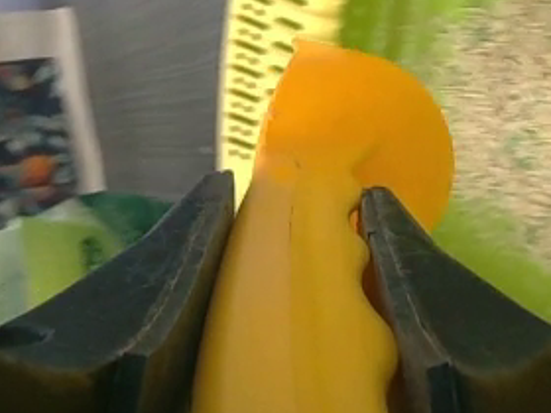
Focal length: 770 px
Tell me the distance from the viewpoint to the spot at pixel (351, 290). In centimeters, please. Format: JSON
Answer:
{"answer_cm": 10.7}
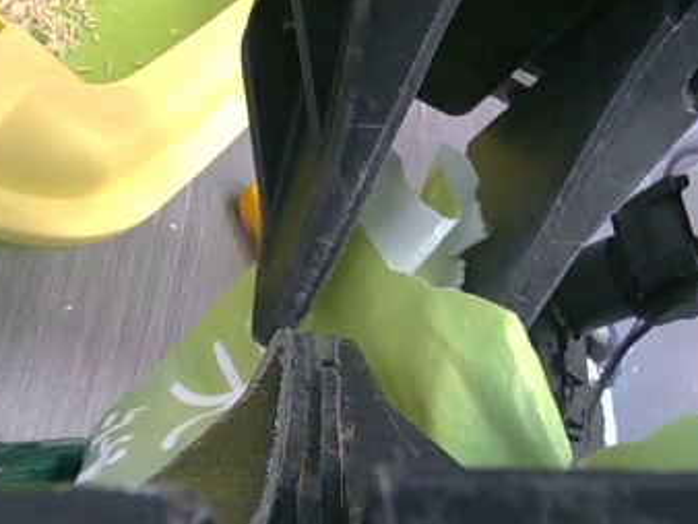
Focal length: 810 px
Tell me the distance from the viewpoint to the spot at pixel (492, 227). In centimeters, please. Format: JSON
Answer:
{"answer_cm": 17.0}
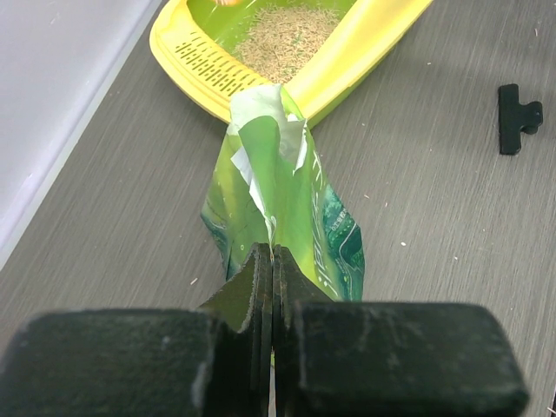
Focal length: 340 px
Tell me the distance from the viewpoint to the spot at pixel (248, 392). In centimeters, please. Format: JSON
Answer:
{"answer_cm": 6.2}
